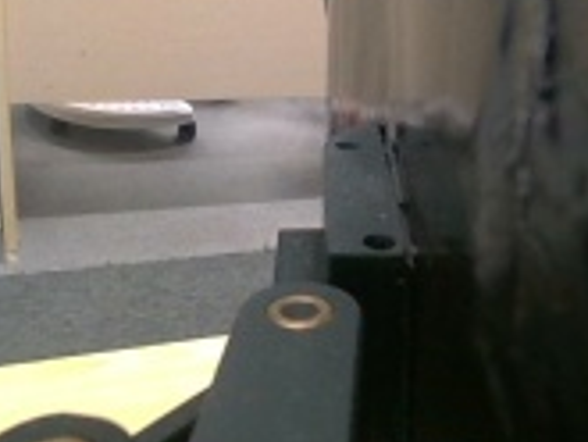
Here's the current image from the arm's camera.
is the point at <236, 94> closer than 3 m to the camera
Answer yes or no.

Yes

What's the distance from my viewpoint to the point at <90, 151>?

Around 2.0 m.

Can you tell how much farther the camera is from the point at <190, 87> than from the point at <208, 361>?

The gap is 1.1 m.

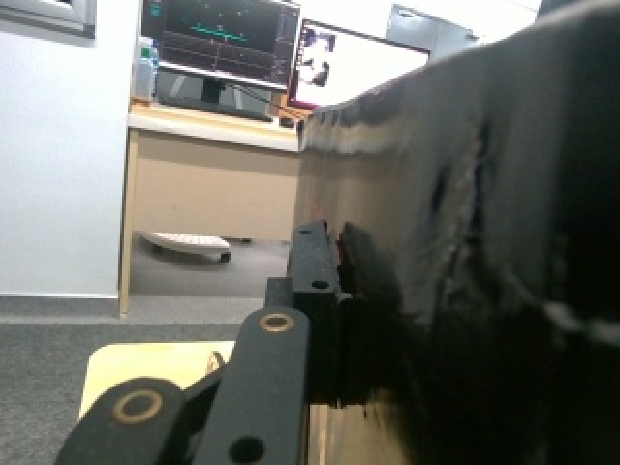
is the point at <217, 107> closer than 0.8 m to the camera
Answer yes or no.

No

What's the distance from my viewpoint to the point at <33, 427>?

Around 1.0 m.

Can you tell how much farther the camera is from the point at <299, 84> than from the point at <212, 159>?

The gap is 0.3 m.

